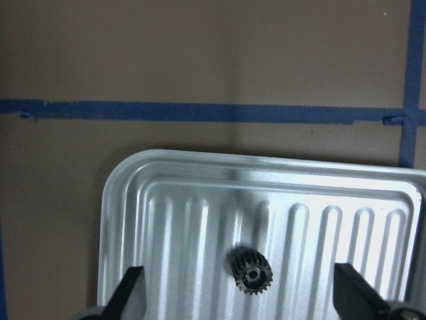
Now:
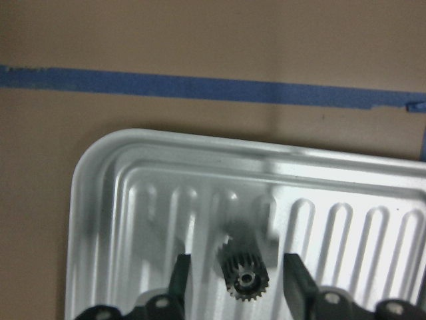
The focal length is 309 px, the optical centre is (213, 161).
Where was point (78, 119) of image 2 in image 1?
[105, 143]
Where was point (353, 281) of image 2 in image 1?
hidden
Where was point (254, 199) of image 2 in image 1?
[256, 204]
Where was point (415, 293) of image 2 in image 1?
[404, 282]
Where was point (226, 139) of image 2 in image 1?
[230, 154]
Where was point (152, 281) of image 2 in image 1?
[171, 280]
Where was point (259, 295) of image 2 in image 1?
[265, 288]
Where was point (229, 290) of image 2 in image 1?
[238, 285]
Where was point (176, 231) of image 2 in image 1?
[190, 235]
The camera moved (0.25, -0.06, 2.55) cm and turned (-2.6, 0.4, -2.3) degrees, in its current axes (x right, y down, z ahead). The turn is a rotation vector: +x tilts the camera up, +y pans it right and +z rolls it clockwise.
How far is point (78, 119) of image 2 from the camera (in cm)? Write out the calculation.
Same point in image 1: (105, 143)
Lens distortion: small
Corrected for the turn = (105, 143) rotated by (2.6, -0.4, 2.3) degrees = (103, 124)
Shift in x = 103 - 78 = 25 px
Pixels from centre = 103 - 213 = -110 px
Depth = (focal length * move right - pixels from centre * move ahead) / shift = (309 * 0.25 - (-110) * 2.55) / 25 = (77.25 - (-280.5)) / 25 = 357.75 / 25 = 14.3 cm
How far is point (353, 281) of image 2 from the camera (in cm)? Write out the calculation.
Same point in image 1: hidden, so can't triangulate
Depth: about 16.4 cm
